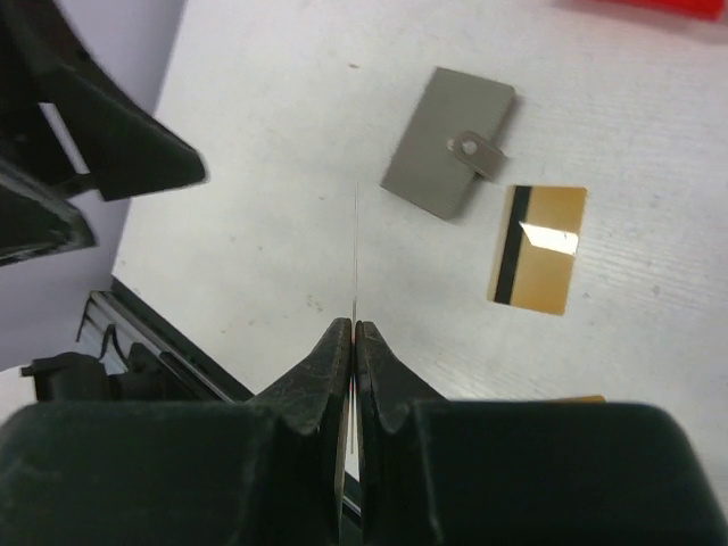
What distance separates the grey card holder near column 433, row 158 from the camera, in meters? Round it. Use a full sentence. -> The z-distance from the camera to the grey card holder near column 433, row 158 is 0.35 m.
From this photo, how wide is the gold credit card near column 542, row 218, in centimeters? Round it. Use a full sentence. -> In reality, the gold credit card near column 542, row 218 is 5 cm wide.
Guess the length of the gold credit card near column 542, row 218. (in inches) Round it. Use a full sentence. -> Based on the photo, the length of the gold credit card near column 542, row 218 is estimated at 3 in.
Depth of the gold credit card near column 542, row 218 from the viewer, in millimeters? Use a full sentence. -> Measured from the camera, the gold credit card near column 542, row 218 is 304 mm away.
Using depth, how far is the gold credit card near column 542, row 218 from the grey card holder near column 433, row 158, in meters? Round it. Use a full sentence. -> As the crow flies, the gold credit card near column 542, row 218 to the grey card holder near column 433, row 158 is 0.09 m.
